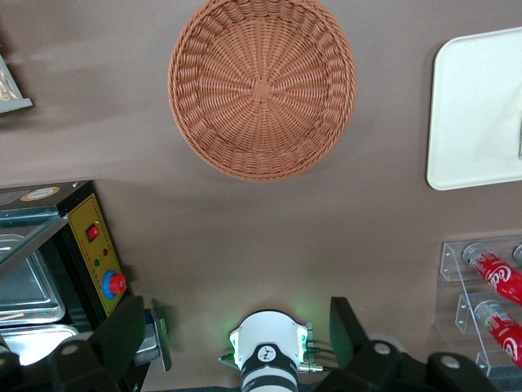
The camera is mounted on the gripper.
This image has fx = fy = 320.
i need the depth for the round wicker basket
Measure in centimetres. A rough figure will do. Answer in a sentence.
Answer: Looking through the camera, the round wicker basket is about 53 centimetres away.
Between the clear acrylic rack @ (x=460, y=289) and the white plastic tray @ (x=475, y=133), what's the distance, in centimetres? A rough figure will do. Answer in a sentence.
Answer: Going straight from the clear acrylic rack @ (x=460, y=289) to the white plastic tray @ (x=475, y=133) covers 37 centimetres.
